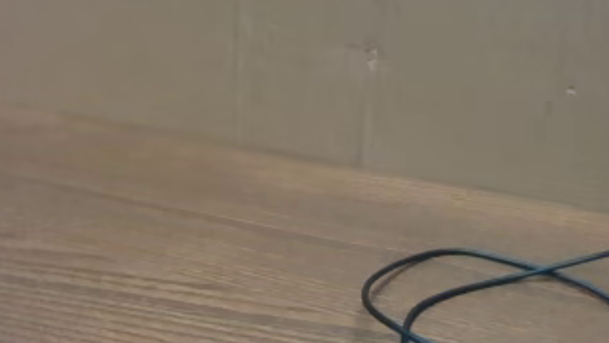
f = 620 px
The depth at the spot at (x=147, y=65) is 71.6 cm.
From the viewpoint of this photo, the spot at (x=589, y=223) is 56.0 cm away.
The direct distance between the spot at (x=147, y=65) and the spot at (x=316, y=18) works out to 21.3 cm.
Out of the spot at (x=316, y=18) and the spot at (x=408, y=231), closest to the camera is the spot at (x=408, y=231).
The estimated depth of the spot at (x=337, y=115) from the camera is 65.4 cm.
The depth at the spot at (x=360, y=315) is 42.5 cm.
The spot at (x=448, y=336) is at a depth of 40.8 cm.
